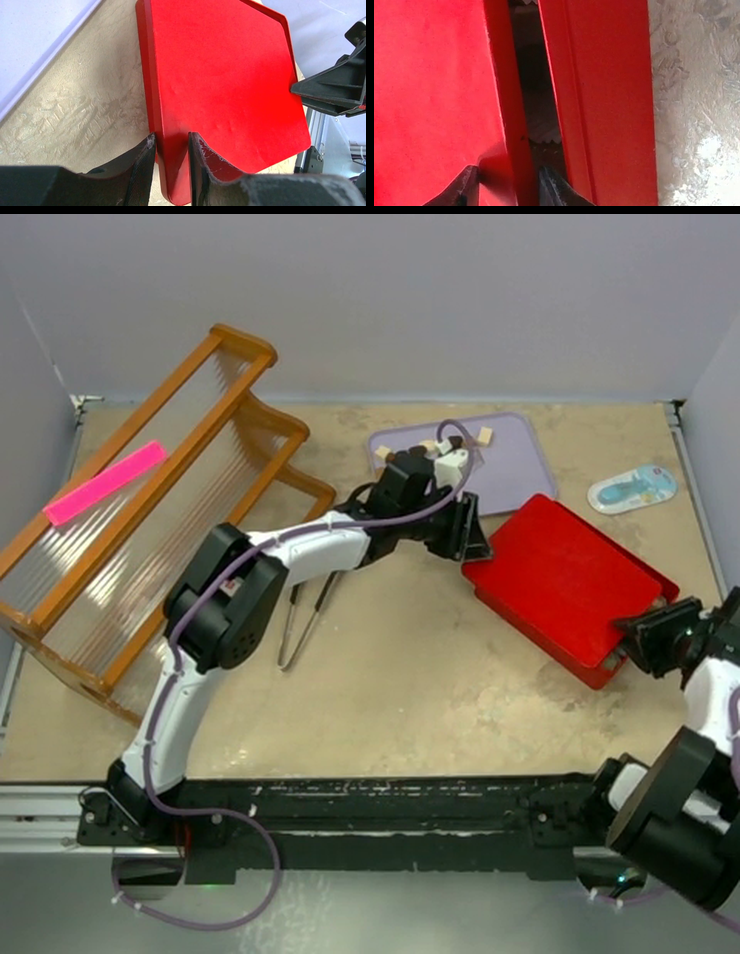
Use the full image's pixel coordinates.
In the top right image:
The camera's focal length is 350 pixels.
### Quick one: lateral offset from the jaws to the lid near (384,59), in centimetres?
left: 5.7 cm

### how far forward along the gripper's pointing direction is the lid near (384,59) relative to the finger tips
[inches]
around 1.7 in

